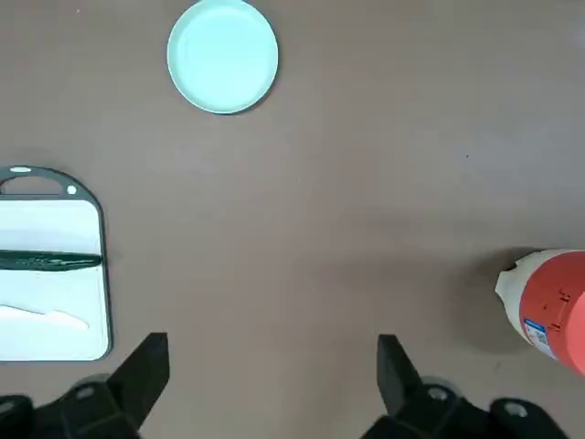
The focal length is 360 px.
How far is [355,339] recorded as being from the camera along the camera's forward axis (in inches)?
26.00

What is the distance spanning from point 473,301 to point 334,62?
49.5 centimetres

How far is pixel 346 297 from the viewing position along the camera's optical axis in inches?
25.64

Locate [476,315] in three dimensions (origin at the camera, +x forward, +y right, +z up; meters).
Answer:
(0.651, 0.338, -0.169)

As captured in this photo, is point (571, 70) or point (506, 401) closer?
point (506, 401)

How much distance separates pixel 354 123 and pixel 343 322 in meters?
0.360

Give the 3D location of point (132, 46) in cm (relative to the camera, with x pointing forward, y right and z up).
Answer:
(60.3, -27.8, 30.6)

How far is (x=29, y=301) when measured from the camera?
65.6 cm

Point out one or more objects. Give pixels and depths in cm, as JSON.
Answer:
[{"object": "cutting board", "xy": [50, 273], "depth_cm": 64.9}]

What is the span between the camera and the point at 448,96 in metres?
0.606

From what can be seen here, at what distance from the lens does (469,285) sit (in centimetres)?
64.5

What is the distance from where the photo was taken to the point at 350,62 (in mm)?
601

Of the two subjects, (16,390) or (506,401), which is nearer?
(506,401)

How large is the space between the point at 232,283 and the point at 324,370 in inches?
9.50

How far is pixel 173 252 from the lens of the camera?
646 millimetres

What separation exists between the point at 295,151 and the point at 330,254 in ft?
0.636

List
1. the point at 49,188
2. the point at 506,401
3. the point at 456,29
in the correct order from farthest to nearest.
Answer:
the point at 49,188 > the point at 456,29 > the point at 506,401

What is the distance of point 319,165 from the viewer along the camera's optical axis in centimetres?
62.3
